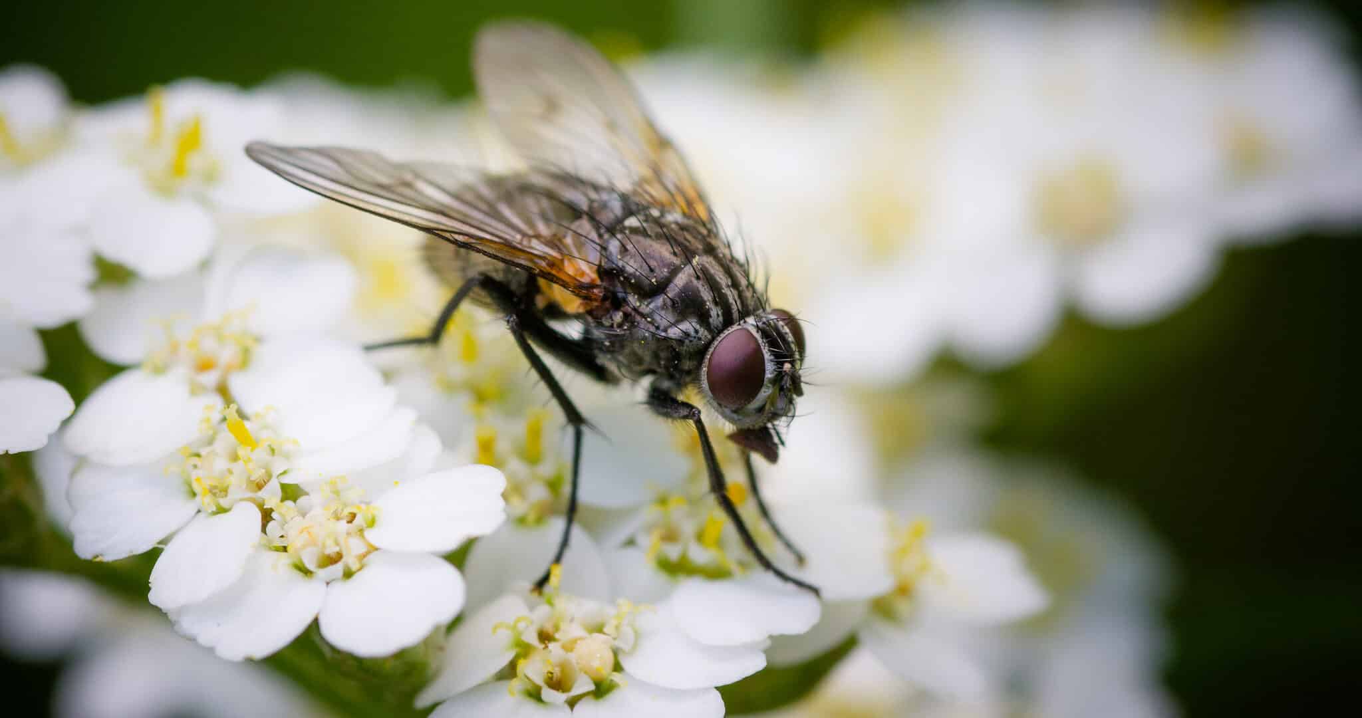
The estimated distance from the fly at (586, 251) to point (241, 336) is 6 mm.
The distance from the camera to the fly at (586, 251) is 33 mm.
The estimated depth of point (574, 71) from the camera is 39 mm.
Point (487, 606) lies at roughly 30 mm from the camera.
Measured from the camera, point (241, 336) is 32 mm away.
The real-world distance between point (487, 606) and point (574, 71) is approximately 13 mm.
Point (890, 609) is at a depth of 33 mm.
